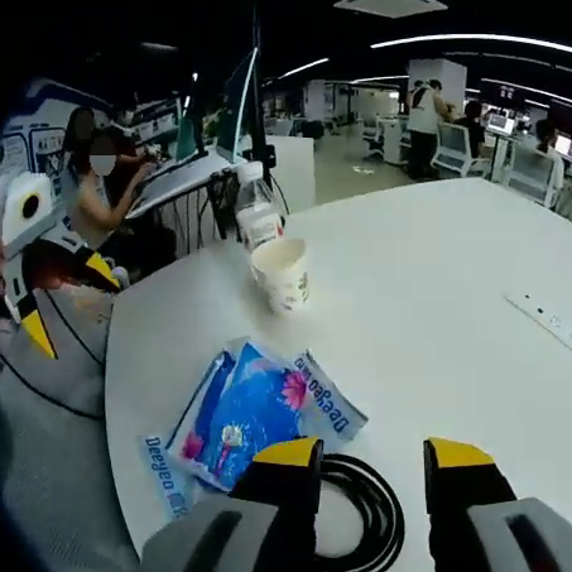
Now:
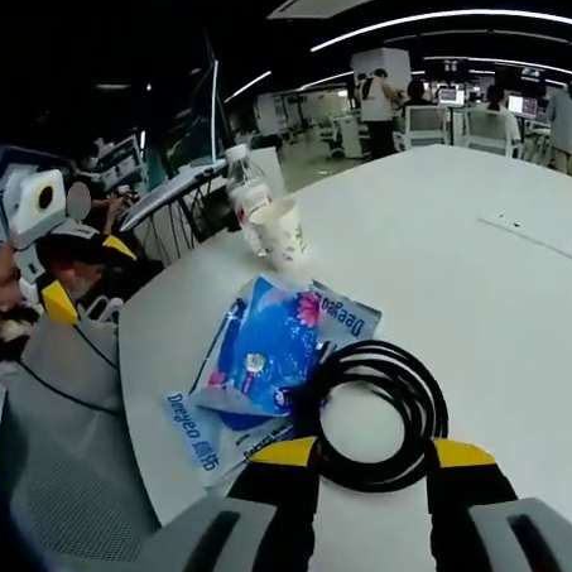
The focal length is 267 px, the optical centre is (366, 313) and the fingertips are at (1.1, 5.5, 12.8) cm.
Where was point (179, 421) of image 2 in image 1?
[156, 469]
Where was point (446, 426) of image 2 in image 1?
[401, 540]
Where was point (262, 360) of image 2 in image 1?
[239, 435]
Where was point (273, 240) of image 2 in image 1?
[272, 288]
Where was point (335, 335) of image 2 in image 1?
[317, 424]
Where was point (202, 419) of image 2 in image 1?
[177, 473]
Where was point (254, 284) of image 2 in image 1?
[242, 347]
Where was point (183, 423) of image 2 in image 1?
[159, 472]
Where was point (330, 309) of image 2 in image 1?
[316, 394]
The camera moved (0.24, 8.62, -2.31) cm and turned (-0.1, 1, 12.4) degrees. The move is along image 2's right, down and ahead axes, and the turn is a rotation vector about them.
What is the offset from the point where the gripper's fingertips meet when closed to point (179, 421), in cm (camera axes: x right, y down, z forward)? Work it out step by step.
Same point in image 1: (156, 469)
Lens distortion: too large to triangulate
Depth by eye ≈ 17.6 cm
Right of the camera ≈ -16.3 cm
Down from the camera ≈ 9.4 cm
Offset = (right, down, depth) - fingertips = (-16.3, 9.4, 17.6) - (1.1, 5.5, 12.8) = (-17.4, 3.9, 4.8) cm
Between the fingers? no
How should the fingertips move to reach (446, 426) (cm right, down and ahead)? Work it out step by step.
Same point in image 1: (401, 540)
Lens distortion: too large to triangulate
Depth by eye ≈ 16.1 cm
Right of the camera ≈ 5.3 cm
Down from the camera ≈ 7.5 cm
Offset = (right, down, depth) - fingertips = (5.3, 7.5, 16.1) - (1.1, 5.5, 12.8) = (4.2, 2.0, 3.3) cm
Between the fingers? no
